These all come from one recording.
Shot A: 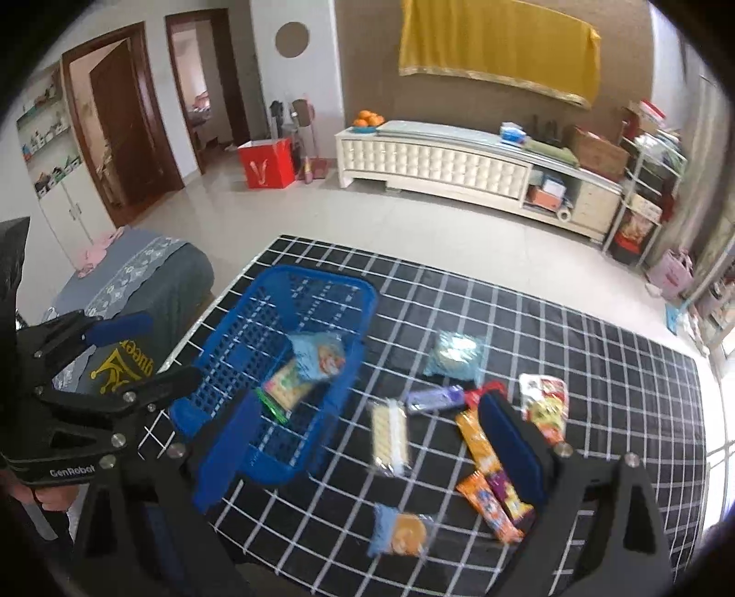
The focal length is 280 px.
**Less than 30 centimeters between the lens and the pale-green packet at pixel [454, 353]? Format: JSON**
{"estimate": false}

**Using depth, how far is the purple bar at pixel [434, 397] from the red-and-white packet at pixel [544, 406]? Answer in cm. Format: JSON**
{"estimate_cm": 16.9}

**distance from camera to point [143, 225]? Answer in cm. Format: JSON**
{"estimate_cm": 186.3}

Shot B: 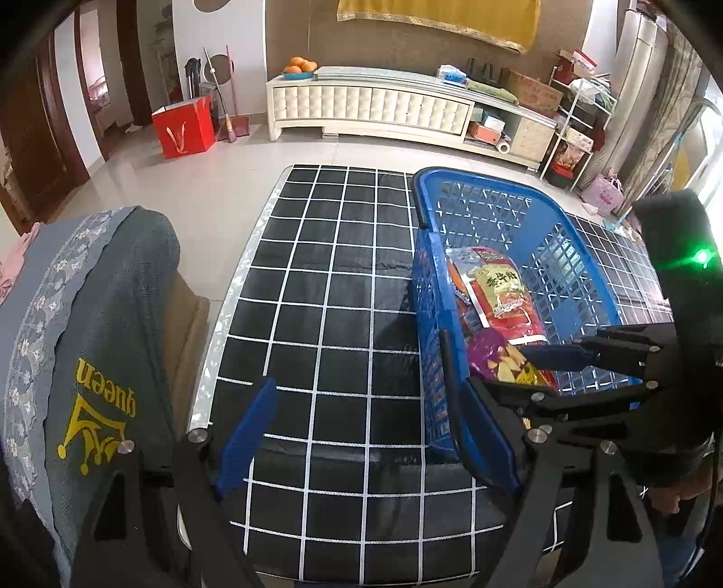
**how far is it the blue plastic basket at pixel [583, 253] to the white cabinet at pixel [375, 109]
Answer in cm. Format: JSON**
{"estimate_cm": 146.6}

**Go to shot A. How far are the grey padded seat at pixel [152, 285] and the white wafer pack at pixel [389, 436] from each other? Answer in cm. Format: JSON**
{"estimate_cm": 72.3}

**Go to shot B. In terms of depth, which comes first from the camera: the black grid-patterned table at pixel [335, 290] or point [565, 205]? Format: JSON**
{"estimate": "black grid-patterned table at pixel [335, 290]"}

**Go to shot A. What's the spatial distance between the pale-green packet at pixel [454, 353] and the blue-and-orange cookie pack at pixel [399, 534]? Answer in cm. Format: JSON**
{"estimate_cm": 25.4}

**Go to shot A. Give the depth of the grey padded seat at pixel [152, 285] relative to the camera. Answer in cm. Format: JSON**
{"estimate_cm": 61.0}

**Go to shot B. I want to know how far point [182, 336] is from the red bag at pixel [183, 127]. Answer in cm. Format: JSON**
{"estimate_cm": 145.1}

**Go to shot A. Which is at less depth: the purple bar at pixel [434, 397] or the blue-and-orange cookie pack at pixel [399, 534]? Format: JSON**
{"estimate": "blue-and-orange cookie pack"}

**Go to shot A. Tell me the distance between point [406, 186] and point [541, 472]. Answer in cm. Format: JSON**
{"estimate_cm": 172.1}

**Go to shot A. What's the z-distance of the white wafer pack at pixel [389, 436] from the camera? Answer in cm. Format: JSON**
{"estimate_cm": 33.2}

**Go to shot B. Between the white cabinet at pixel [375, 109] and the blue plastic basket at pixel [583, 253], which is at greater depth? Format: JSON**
{"estimate": "white cabinet"}

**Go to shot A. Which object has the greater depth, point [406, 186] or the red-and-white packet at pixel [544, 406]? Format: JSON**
{"estimate": "point [406, 186]"}

